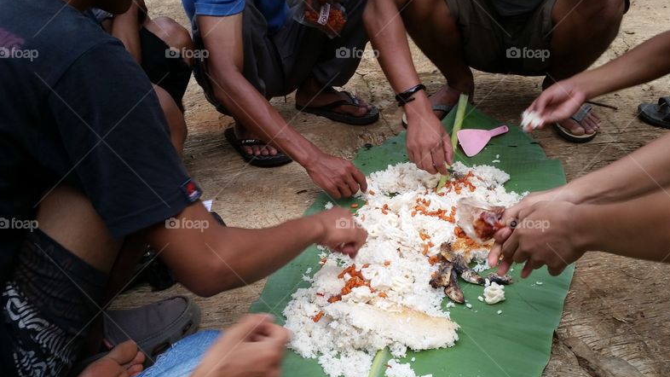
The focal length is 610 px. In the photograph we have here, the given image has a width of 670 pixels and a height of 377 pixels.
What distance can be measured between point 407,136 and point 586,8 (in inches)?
40.8

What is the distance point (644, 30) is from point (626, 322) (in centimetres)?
253

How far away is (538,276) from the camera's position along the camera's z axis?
2.32m

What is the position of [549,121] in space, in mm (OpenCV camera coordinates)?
(914, -285, 2579)

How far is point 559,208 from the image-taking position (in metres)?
1.82

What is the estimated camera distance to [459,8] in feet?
10.1

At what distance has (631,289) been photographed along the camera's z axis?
7.60 ft

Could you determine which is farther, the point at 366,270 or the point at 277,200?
the point at 277,200

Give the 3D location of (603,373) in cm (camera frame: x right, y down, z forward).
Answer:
(91, 63, 203)

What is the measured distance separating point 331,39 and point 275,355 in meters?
2.12

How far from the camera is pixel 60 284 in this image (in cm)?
172

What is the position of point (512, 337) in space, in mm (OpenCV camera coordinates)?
(619, 518, 2094)

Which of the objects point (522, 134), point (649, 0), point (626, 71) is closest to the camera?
point (626, 71)

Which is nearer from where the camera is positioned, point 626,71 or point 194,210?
point 194,210

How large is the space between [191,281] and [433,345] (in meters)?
0.89

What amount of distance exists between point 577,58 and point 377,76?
1.23 metres

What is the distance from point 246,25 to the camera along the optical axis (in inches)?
116

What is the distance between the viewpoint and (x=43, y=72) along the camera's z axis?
1.43 m

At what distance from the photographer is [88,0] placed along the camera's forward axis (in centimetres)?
170

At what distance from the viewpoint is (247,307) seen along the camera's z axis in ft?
7.82

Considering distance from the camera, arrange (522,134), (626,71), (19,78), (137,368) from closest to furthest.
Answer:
(19,78)
(137,368)
(626,71)
(522,134)

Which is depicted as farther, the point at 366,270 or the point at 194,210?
the point at 366,270

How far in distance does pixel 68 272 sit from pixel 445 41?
224 centimetres
